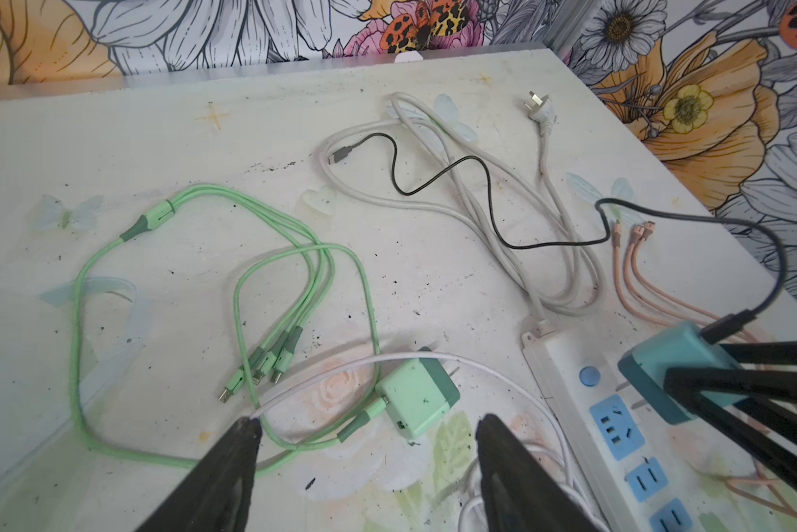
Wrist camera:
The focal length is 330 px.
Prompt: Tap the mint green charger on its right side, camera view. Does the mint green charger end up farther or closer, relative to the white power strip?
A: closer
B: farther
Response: B

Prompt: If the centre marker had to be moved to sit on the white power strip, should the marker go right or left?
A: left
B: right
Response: B

